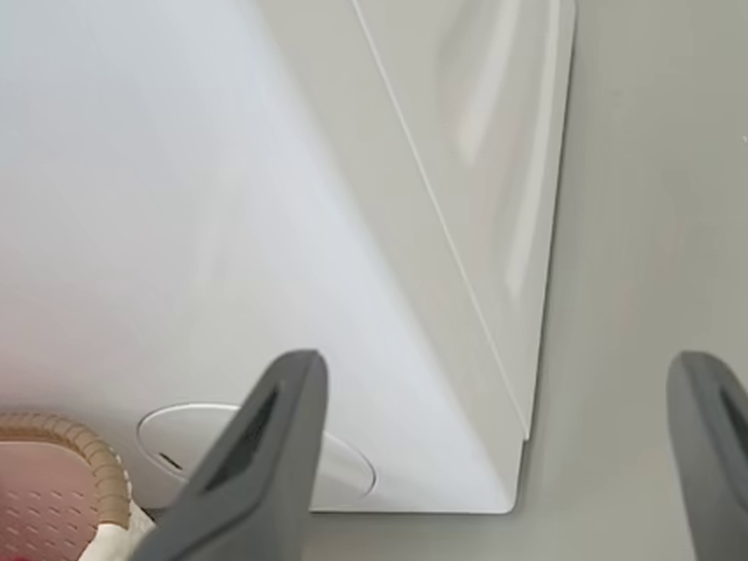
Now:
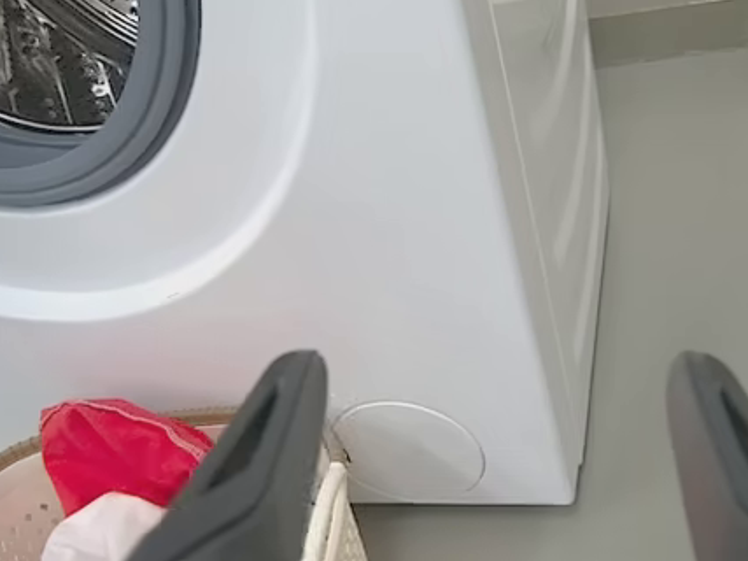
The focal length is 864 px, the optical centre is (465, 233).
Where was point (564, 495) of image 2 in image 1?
[499, 499]
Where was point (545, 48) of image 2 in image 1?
out of view
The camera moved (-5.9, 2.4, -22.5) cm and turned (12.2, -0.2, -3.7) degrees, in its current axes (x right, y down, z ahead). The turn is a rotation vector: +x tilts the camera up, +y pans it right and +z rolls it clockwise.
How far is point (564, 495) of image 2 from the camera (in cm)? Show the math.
Match in image 1: (499, 499)
Lens distortion: small
Without the rotation = (499, 499) rotated by (-12.2, 0.2, 3.7) degrees = (480, 720)
Disparity in y = 720 − 495 = 225 px
Pixels from centre = 720 − 233 = 487 px
Depth = (focal length × move down − pixels from centre × move ahead) / disparity = (864 × 2.4 − 487 × (-22.5)) / 225 = (2073.6 − (-10957.5)) / 225 = 13031.1 / 225 = 57.9 cm
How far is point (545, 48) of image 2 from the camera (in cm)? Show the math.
Match in image 1: out of view, so can't triangulate
Depth ≈ 56.6 cm
